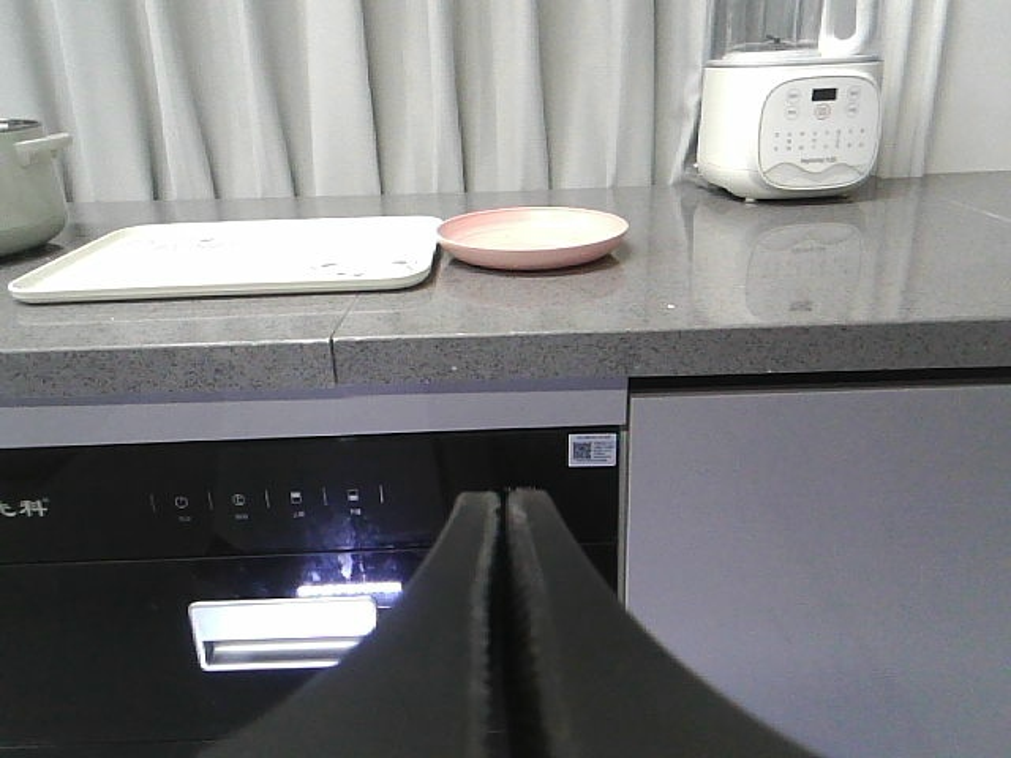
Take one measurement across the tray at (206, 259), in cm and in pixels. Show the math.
True span: about 37.3 cm
Opposite edges: (42, 266), (433, 250)
Span in pixels = sqrt((433 - 42)^2 + (266 - 250)^2) = 391 px
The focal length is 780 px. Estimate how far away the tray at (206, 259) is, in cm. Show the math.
Depth = focal length * true span / span in pixels = 780 * 37.3 / 391 = 74.4 cm
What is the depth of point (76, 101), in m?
1.14
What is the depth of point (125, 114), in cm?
115.4
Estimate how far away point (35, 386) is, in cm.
59.7
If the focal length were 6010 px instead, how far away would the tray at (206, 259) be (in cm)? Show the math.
Depth = focal length * true span / span in pixels = 6010 * 37.3 / 391 = 573.3 cm
